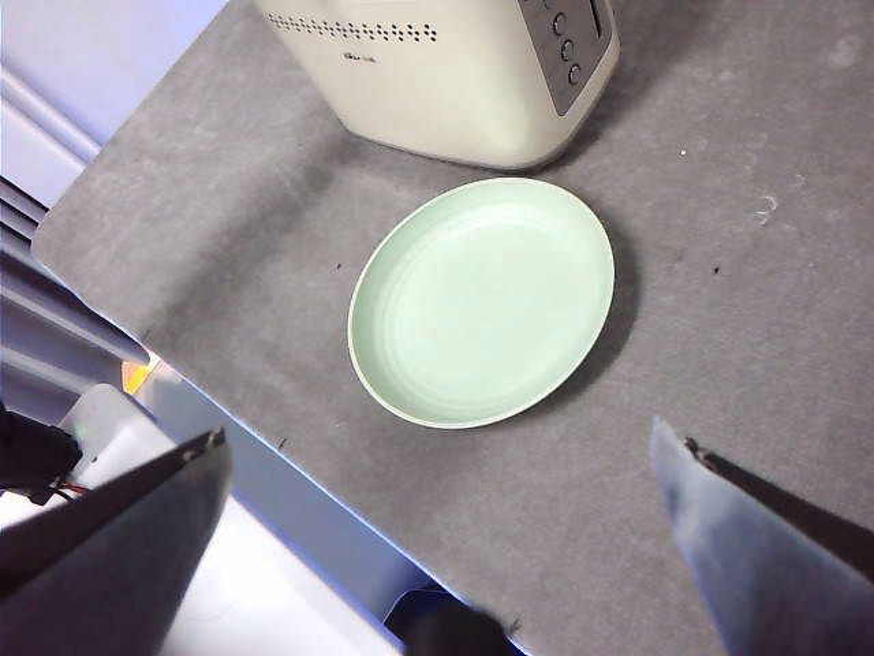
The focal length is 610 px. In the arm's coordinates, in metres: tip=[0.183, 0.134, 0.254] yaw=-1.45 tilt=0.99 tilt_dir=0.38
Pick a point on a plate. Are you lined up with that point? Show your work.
Plate: pixel (481, 302)
Where the gripper would land if lowered vertically: (611, 614)
Error right in the picture: about -0.063 m
Error up in the picture: about 0.209 m
Picture right, in the arm's axes = (cos(yaw), sin(yaw)) = (cos(-1.45), sin(-1.45)) = (0.121, -0.993)
Picture up, in the arm's axes = (-sin(yaw), cos(yaw)) = (0.993, 0.121)
Move = error right * picture right + error up * picture up = -0.063 * (0.121, -0.993) + 0.209 * (0.993, 0.121) = (0.200, 0.088) m
Goal = tip + move = (0.183, 0.134) + (0.200, 0.088) = (0.383, 0.222) m
Length of the move = sqrt(0.200^2 + 0.088^2) = 0.219 m
Lined up (within 0.02 m)? 0.219 >= 0.02, so no
